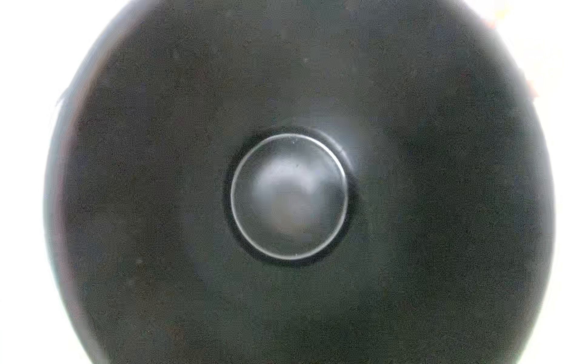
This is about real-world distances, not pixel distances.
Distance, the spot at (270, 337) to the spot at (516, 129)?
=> Roughly 91 mm
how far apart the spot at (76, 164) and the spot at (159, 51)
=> Roughly 34 mm
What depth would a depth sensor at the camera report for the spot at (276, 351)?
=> Roughly 63 mm
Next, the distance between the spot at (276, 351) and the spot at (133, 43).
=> Roughly 89 mm
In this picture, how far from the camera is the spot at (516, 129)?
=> Roughly 50 mm
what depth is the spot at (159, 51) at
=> Roughly 55 mm
